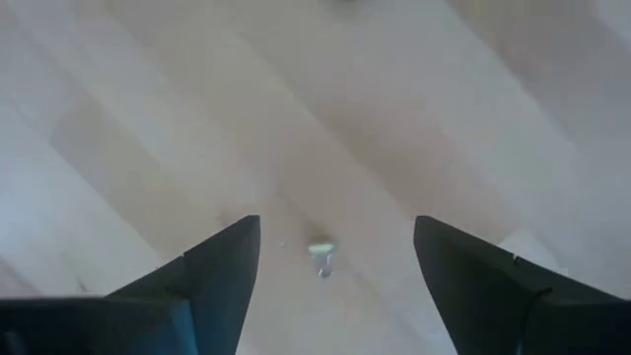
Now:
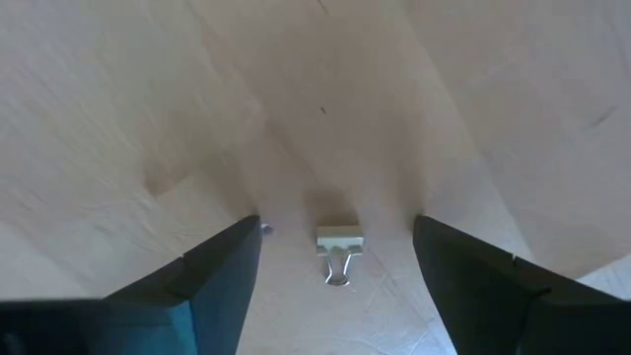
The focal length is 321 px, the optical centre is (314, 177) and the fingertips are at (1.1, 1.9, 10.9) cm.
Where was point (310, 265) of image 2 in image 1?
[308, 264]
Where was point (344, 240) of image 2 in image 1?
[323, 246]
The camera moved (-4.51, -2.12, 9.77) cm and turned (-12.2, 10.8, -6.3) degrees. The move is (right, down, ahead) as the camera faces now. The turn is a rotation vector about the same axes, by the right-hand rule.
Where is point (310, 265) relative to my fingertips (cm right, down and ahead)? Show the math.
In image 1: (308, 264)
Lens distortion: small
Corrected for the turn = (308, 264) rotated by (12.2, -10.8, 6.3) degrees = (242, 190)
Disparity in y = 190 - 265 = -75 px
Pixels from centre = 190 - 177 = 13 px
Depth = (focal length * move down - pixels from centre * move ahead) / disparity = (321 * (-2.12) - 13 * 9.77) / (-75) = (-680.52 - 127.01) / (-75) = -807.53 / (-75) = 10.8 cm
Right of the camera = (x - centre x) * depth / focal length = (310 - 314) * 10.8 / 321 = -0.1 cm
Down from the camera = (y - centre y) * depth / focal length = (265 - 177) * 10.8 / 321 = 3.0 cm
From the fingertips = (right, down, depth) - fingertips = (-0.1, 3.0, 10.8) - (1.1, 1.9, 10.9) = (-1.2, 1.1, -0.1) cm
Between the fingers? maybe
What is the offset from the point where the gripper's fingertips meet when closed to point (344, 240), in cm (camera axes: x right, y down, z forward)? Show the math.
In image 1: (323, 246)
Lens distortion: small
Corrected for the turn = (323, 246) rotated by (12.2, -10.8, 6.3) degrees = (259, 174)
Disparity in x = 259 - 344 = -85 px
Pixels from centre = 259 - 314 = -55 px
Depth = (focal length * move right - pixels from centre * move ahead) / disparity = (321 * (-4.51) - (-55) * 9.77) / (-85) = (-1447.71 - (-537.35)) / (-85) = -910.36 / (-85) = 10.7 cm
Right of the camera = (x - centre x) * depth / focal length = (344 - 314) * 10.7 / 321 = 1.0 cm
Down from the camera = (y - centre y) * depth / focal length = (240 - 177) * 10.7 / 321 = 2.1 cm
From the fingertips = (right, down, depth) - fingertips = (1.0, 2.1, 10.7) - (1.1, 1.9, 10.9) = (-0.1, 0.2, -0.2) cm
Between the fingers? yes
